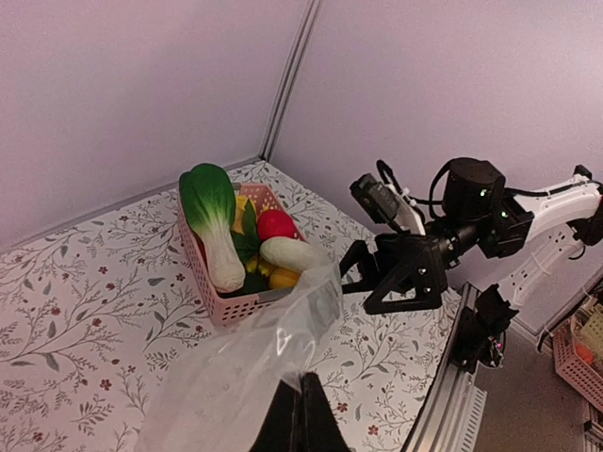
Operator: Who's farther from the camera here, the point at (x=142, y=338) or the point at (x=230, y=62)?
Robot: point at (x=230, y=62)
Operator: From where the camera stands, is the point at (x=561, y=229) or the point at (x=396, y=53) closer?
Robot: point at (x=561, y=229)
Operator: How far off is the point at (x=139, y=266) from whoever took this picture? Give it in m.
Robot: 0.524
